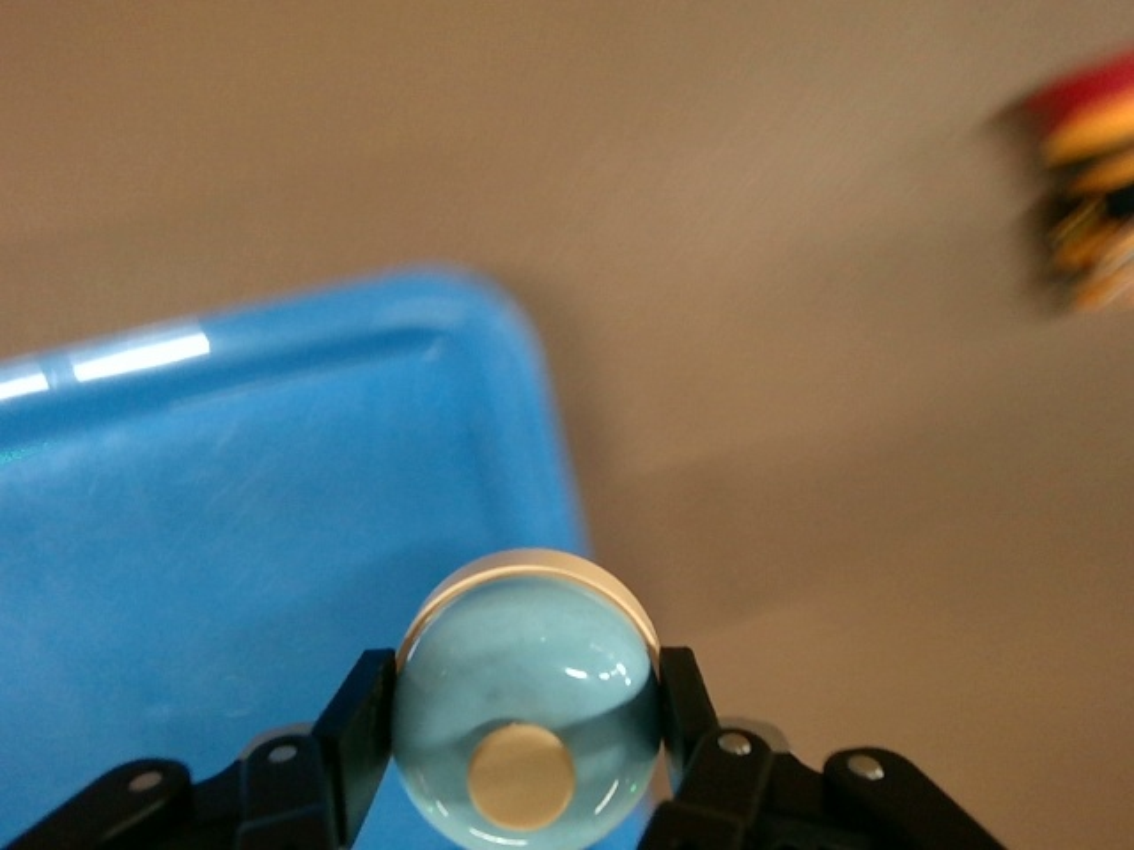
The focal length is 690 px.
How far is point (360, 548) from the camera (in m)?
0.252
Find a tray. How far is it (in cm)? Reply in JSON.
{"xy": [266, 530], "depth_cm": 24.9}
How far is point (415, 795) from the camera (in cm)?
13.6
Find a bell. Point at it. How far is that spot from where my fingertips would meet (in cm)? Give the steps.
Where the fingertips would meet: at (525, 677), depth ≈ 16.4 cm
Bell: at (527, 702), depth ≈ 12.8 cm
Ahead = object depth - fingertip depth = 12.8 - 16.4 = -3.6 cm
Right of the fingertips ≈ 0.3 cm
Down from the fingertips ≈ -0.8 cm
Straight-line distance = √(ahead² + right² + down²) = √((-3.6)² + 0.3² + (-0.8)²) = 3.7 cm
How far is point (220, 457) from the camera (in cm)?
24.5
